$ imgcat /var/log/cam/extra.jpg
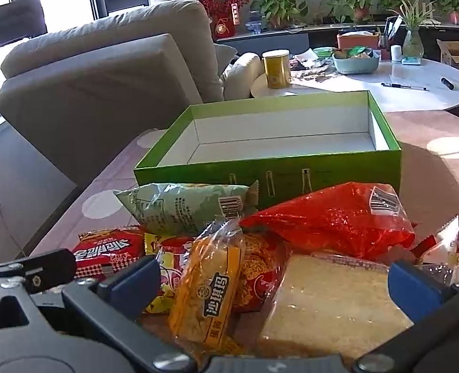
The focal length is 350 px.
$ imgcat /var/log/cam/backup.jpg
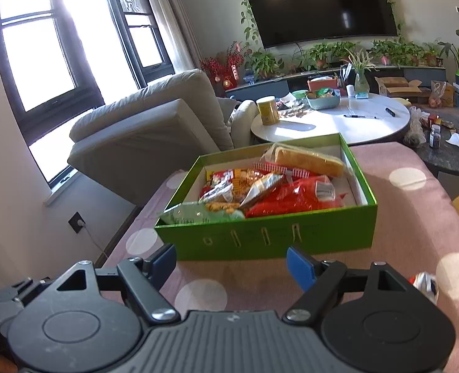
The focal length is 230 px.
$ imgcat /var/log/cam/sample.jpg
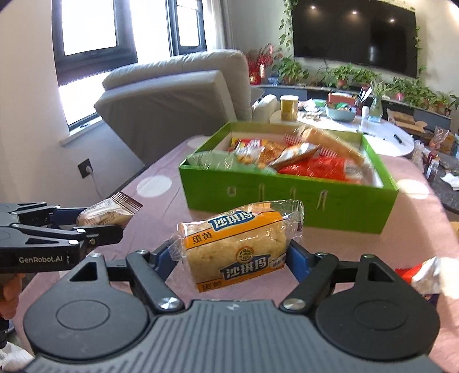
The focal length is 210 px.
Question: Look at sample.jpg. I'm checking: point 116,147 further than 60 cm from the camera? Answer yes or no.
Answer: Yes.

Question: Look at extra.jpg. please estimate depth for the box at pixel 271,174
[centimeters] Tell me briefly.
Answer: 33.2 cm.

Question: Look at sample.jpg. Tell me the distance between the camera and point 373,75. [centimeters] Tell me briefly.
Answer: I'd say 174.3 cm.

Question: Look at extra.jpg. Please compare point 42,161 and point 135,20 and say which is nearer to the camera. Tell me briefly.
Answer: Point 135,20 is the nearer one.

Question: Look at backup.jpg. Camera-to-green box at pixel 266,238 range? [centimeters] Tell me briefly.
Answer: Roughly 25.9 cm.

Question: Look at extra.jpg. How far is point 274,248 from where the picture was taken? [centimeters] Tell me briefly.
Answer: About 26.1 cm.

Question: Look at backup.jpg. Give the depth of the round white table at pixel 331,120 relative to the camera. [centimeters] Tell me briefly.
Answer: 85.1 cm.

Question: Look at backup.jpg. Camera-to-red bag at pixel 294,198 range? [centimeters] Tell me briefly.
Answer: Somewhere near 25.9 cm.

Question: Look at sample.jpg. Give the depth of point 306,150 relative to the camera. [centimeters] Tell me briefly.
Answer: 25.3 cm.

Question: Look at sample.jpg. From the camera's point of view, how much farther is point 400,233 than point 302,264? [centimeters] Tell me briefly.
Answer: 12.2 cm, approximately.

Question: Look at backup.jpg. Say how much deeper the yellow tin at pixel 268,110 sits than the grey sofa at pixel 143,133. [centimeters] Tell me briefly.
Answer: 37.2 cm more distance.

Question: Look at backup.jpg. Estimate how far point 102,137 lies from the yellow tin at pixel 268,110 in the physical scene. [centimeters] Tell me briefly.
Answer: Just about 68.8 cm.

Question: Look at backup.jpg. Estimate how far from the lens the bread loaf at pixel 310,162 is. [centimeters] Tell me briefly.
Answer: I'd estimate 32.3 cm.

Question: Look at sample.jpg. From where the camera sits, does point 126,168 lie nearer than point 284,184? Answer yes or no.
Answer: No.

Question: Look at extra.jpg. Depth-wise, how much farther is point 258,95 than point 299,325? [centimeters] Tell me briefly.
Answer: Around 88.4 cm deeper.

